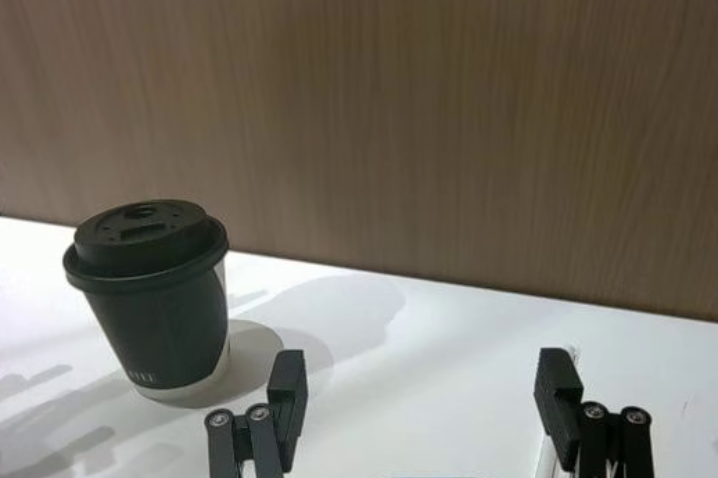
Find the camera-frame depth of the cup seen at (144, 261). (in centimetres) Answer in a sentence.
Seen from the camera, the cup seen at (144, 261) lies at a depth of 28.4 cm.
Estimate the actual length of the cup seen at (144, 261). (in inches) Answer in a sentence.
The longest side of the cup seen at (144, 261) is approximately 4.6 in.
